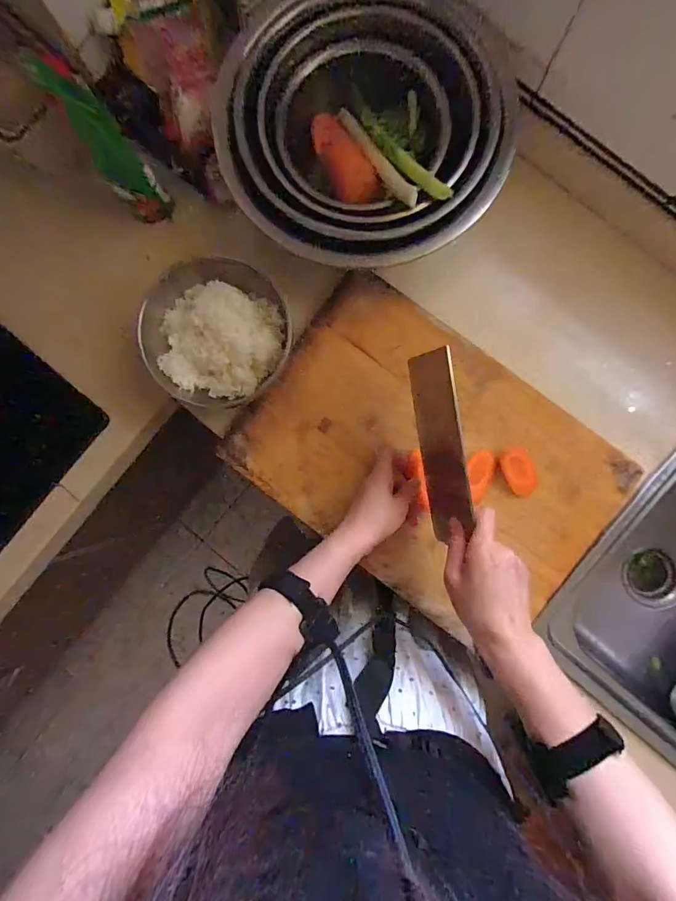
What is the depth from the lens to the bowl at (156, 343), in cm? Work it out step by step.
Opposite edges: (136, 332), (292, 332)
Physical span across the line of sight ~ 19.0 cm
Apparent span = 292 - 136 = 156 px
Focal length ~ 430 px
Distance = focal length * physical span / apparent span = 430 * 19.0 / 156 = 52.4 cm
